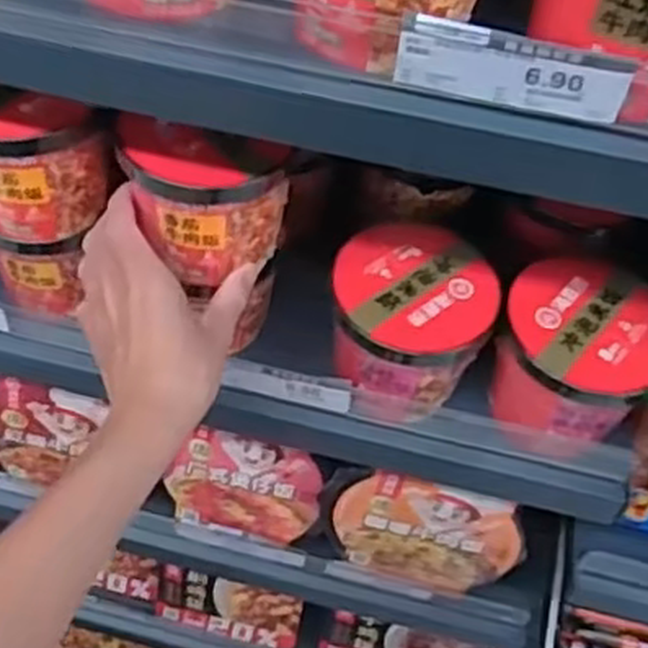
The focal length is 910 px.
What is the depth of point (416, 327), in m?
0.595
